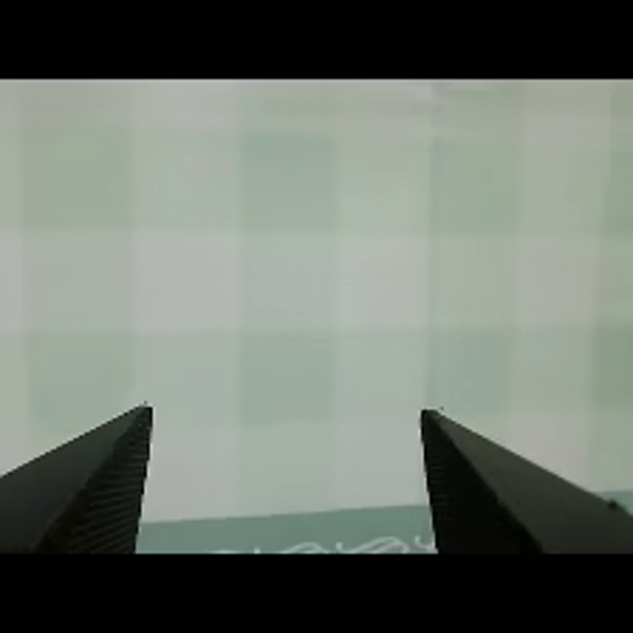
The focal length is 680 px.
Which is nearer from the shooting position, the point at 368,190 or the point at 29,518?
the point at 29,518

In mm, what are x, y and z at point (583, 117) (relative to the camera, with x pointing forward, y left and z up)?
(290, -123, 90)

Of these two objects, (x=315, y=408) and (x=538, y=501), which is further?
(x=315, y=408)

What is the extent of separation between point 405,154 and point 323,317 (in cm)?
7.5

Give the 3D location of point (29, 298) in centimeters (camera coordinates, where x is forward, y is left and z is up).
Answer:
(25.4, 9.9, 1.1)

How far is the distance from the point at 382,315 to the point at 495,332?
5.2 centimetres

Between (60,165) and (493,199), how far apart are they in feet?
0.571

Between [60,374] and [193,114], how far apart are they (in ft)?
0.365

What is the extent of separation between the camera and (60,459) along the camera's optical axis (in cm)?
9.5

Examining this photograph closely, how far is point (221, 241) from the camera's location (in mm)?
266

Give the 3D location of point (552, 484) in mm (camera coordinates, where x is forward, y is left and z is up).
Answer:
(88, -33, -20)

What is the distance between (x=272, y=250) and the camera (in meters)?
0.270

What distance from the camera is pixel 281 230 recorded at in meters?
0.270

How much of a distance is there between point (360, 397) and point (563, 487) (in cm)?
19.7

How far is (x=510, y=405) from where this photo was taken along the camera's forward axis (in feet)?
0.981

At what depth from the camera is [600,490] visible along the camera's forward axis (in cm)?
31.4

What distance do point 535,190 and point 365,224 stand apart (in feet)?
0.253

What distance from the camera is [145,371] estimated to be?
26.5 centimetres

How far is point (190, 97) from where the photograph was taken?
0.844 ft

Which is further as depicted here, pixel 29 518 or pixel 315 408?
pixel 315 408

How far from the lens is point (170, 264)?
263mm
